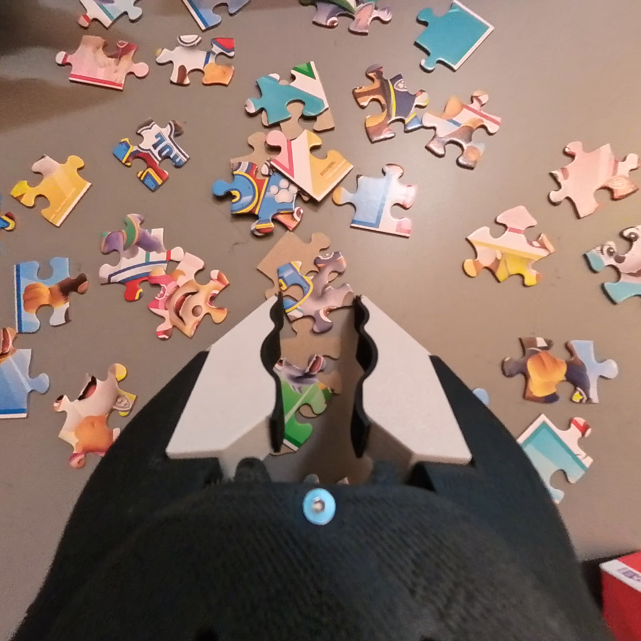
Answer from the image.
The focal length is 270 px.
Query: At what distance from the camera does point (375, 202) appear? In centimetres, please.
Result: 16.1 centimetres or so.
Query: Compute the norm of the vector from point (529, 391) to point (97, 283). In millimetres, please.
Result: Somewhere around 257 millimetres.
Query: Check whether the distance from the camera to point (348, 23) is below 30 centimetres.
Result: yep
